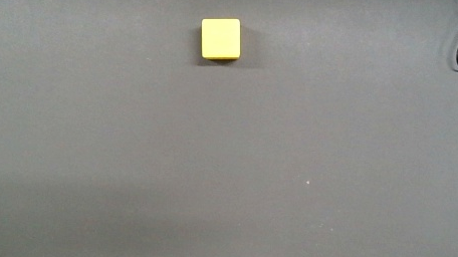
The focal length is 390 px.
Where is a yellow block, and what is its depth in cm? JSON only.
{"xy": [219, 32], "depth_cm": 51.2}
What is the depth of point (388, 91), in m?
0.567
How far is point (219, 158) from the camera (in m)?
0.591
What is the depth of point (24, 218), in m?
0.616
